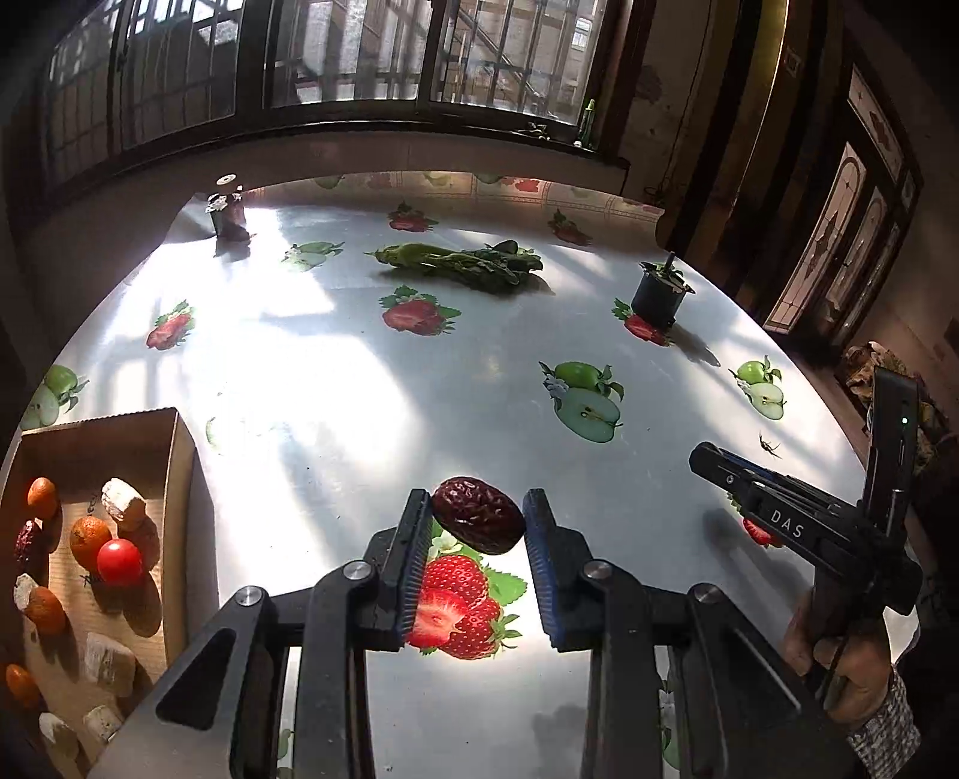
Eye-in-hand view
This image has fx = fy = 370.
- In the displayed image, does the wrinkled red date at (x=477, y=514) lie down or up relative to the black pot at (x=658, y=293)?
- Down.
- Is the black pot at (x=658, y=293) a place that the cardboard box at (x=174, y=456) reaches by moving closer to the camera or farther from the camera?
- Farther.
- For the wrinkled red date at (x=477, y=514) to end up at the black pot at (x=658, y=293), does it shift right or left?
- Right.
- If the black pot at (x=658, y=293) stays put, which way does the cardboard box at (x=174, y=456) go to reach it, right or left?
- Right.
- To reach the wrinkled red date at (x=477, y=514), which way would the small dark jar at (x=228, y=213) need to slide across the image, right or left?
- Right.
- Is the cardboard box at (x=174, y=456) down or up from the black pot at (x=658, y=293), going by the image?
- Down.
